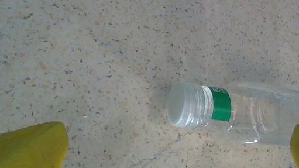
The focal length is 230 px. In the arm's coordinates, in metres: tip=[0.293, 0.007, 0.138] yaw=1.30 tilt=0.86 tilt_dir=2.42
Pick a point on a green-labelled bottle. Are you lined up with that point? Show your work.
Green-labelled bottle: at (245, 113)
Spot straight below the gripper: (115, 124)
Gap right in the picture: about 0.105 m
Gap up in the picture: about 0.010 m
Picture right, in the arm's axes = (cos(yaw), sin(yaw)) = (cos(1.30), sin(1.30)) = (0.267, 0.964)
Picture up, in the arm's axes = (-sin(yaw), cos(yaw)) = (-0.964, 0.267)
Move = gap right * picture right + gap up * picture up = 0.105 * (0.267, 0.964) + 0.010 * (-0.964, 0.267) = (0.018, 0.104) m
Goal = tip + move = (0.293, 0.007) + (0.018, 0.104) = (0.311, 0.111) m
Distance to move = sqrt(0.018^2 + 0.104^2) = 0.106 m
Lined up (within 0.02 m)? 0.106 >= 0.02, so no
